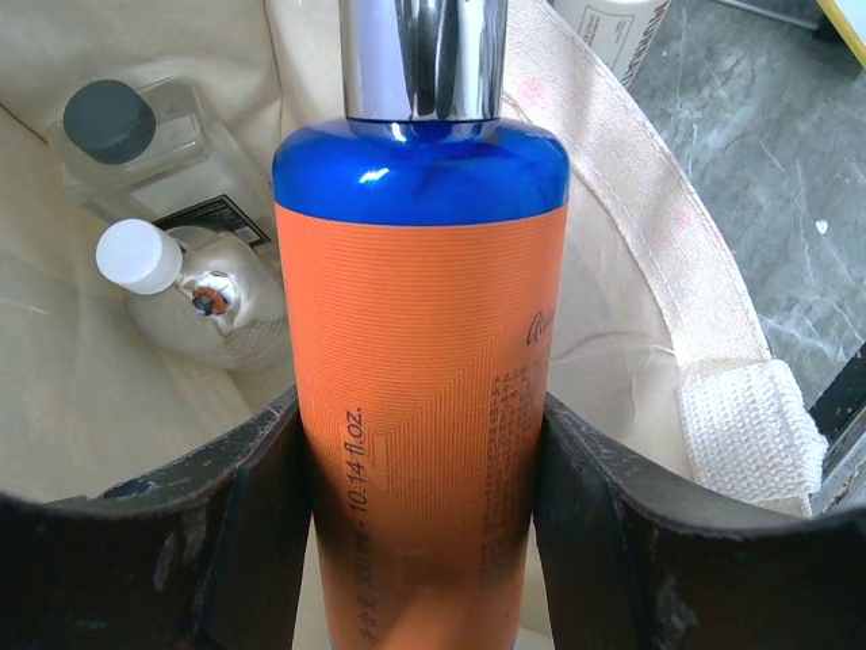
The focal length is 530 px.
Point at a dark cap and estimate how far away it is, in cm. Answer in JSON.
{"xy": [110, 122], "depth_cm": 23.3}
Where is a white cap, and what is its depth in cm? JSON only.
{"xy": [140, 257], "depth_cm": 23.0}
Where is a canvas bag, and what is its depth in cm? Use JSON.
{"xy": [663, 362], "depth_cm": 18.5}
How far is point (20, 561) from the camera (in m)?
0.042
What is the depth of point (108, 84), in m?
0.234
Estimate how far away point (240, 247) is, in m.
0.296
